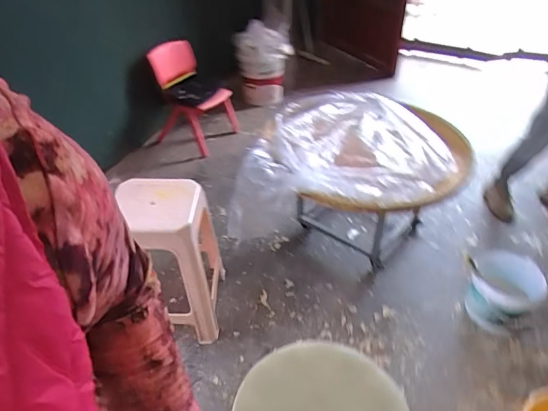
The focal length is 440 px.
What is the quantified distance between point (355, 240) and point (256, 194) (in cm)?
47.6

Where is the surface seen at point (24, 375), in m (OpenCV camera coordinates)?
(-0.098, 0.067, 0.174)

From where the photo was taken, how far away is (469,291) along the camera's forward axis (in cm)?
151.6

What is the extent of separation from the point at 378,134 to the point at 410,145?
0.141 metres

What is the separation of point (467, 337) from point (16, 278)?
1.497m

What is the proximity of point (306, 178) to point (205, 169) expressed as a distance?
1.147 m

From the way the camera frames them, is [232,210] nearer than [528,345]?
No

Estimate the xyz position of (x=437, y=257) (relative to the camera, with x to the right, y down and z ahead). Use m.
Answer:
(0.628, 0.201, 1.661)

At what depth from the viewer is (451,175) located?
135.4 cm

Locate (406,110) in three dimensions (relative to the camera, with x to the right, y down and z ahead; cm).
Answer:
(55.4, -39.6, 181.2)

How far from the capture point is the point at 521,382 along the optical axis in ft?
4.262

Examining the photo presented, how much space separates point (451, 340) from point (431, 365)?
124 millimetres

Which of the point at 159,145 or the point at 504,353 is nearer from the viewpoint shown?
the point at 504,353

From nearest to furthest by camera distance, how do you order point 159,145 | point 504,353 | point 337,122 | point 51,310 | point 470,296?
point 51,310 < point 504,353 < point 470,296 < point 337,122 < point 159,145

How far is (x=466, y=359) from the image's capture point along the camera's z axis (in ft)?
4.462

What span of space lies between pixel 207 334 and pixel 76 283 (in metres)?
1.299

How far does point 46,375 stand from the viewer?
0.602ft

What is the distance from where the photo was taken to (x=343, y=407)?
0.811 metres

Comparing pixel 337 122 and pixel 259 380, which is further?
pixel 337 122

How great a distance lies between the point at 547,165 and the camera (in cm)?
171.3

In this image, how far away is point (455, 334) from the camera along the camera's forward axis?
1.503 m

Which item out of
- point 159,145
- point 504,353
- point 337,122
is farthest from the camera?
point 159,145

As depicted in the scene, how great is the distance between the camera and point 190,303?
139.3cm
